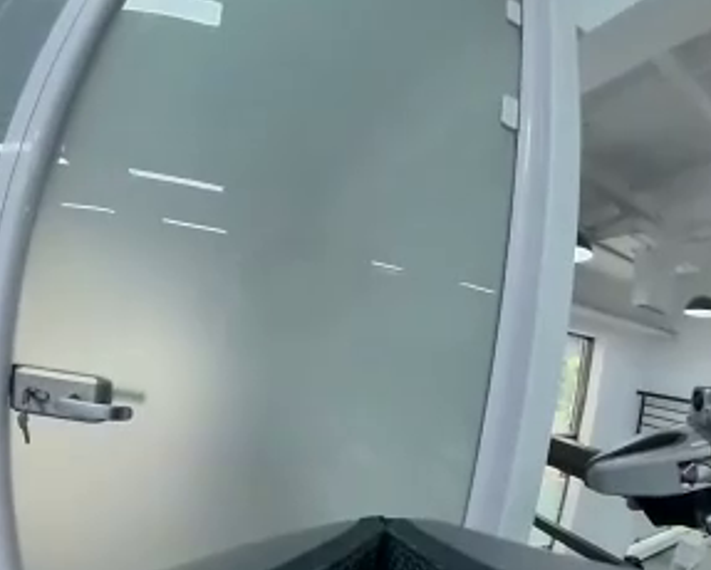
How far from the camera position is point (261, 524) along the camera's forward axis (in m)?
0.555

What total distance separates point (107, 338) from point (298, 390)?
1.025ft

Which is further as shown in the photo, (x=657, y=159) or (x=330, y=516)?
(x=657, y=159)

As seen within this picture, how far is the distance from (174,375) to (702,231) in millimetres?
5045

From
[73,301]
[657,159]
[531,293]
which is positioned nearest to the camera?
[73,301]

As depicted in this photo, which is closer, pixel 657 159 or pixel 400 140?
pixel 400 140

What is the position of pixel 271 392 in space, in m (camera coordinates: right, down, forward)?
(-0.139, 0.173, 0.586)

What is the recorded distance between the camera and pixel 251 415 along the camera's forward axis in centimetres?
57.3

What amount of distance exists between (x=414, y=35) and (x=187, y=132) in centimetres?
49.5

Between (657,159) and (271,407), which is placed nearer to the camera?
(271,407)

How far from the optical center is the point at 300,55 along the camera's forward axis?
2.115 ft

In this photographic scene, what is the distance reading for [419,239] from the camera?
686mm

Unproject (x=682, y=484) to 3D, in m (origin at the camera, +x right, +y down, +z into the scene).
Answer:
(0.251, 0.146, 0.201)

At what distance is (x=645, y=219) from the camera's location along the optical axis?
11.744 ft

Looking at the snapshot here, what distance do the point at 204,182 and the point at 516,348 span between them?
640mm

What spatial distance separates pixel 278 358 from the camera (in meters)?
0.595

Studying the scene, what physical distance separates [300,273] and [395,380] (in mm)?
250

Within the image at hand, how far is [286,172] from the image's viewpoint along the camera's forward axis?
2.045ft

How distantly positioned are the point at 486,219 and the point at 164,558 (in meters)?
0.869

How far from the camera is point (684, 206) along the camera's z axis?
10.725ft

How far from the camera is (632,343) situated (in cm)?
471.2

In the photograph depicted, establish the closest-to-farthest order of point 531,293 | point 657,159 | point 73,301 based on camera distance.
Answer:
1. point 73,301
2. point 531,293
3. point 657,159

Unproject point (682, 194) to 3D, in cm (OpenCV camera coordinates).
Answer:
(342.7, -108.5, 317.2)
